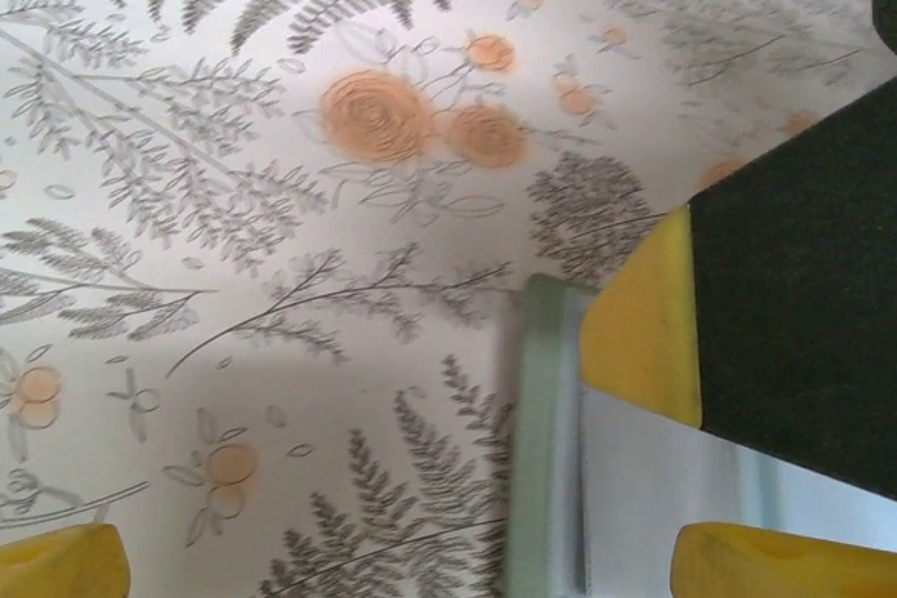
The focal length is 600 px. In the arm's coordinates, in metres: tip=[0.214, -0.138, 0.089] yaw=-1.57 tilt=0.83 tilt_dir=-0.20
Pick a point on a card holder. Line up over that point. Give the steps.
Card holder: at (612, 477)
Spot straight below the gripper: (361, 549)
Gap right in the picture ≈ 0.073 m
Gap up in the picture ≈ 0.019 m
Picture right, in the arm's axes = (cos(yaw), sin(yaw)) = (cos(-1.57), sin(-1.57)) = (0.001, -1.000)
Picture up, in the arm's axes = (-sin(yaw), cos(yaw)) = (1.000, 0.001)
Move = gap right × picture right + gap up × picture up = 0.073 × (0.001, -1.000) + 0.019 × (1.000, 0.001) = (0.019, -0.073) m
New position = tip + move = (0.214, -0.138) + (0.019, -0.073) = (0.233, -0.211) m
Length of the move = √(0.019² + (-0.073)²) = 0.075 m
Lined up already (within 0.02 m)? 0.075 ≥ 0.02, so no
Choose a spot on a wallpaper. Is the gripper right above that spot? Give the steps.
Wallpaper: at (240, 203)
Spot straight below the gripper: (361, 549)
Gap right in the picture ≈ -0.041 m
Gap up in the picture ≈ 0.106 m
Picture right, in the arm's axes = (cos(yaw), sin(yaw)) = (cos(-1.57), sin(-1.57)) = (0.001, -1.000)
Picture up, in the arm's axes = (-sin(yaw), cos(yaw)) = (1.000, 0.001)
Move = gap right × picture right + gap up × picture up = -0.041 × (0.001, -1.000) + 0.106 × (1.000, 0.001) = (0.106, 0.041) m
New position = tip + move = (0.214, -0.138) + (0.106, 0.041) = (0.320, -0.097) m
Length of the move = √(0.106² + 0.041²) = 0.114 m
Lined up (within 0.02 m)? 0.114 ≥ 0.02, so no
